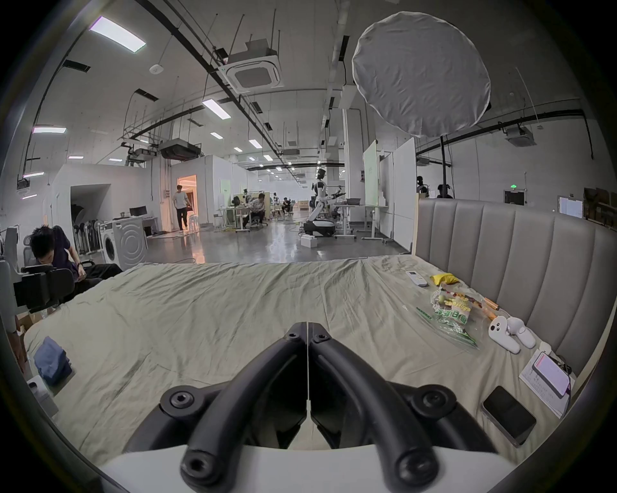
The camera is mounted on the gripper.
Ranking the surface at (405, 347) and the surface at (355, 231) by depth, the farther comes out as the surface at (355, 231).
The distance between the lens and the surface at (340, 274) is 2.7 feet.
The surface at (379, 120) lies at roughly 17.2 feet from the camera.
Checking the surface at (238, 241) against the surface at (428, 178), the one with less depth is the surface at (238, 241).
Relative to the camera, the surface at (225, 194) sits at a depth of 22.5 feet.
